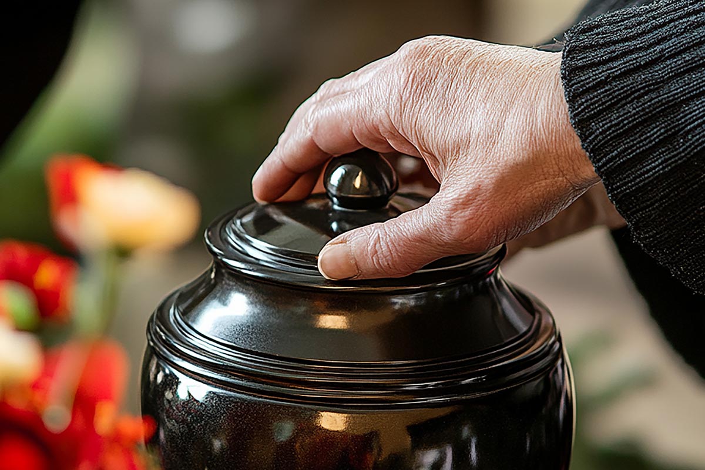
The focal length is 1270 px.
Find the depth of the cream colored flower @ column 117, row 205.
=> Around 48.5 cm.
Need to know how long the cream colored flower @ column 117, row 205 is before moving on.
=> Around 6.0 cm.
